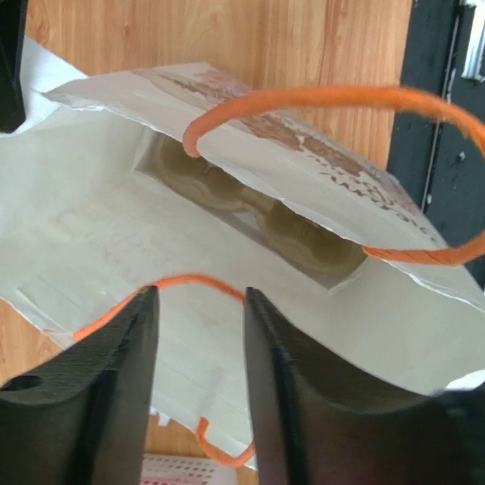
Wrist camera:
### How far apart sideways are the gripper tips and the white paper bag at 67,227, and in what direction?
3 in left

### How far is the white paper bag at 67,227 from where the picture was taken?
11 in

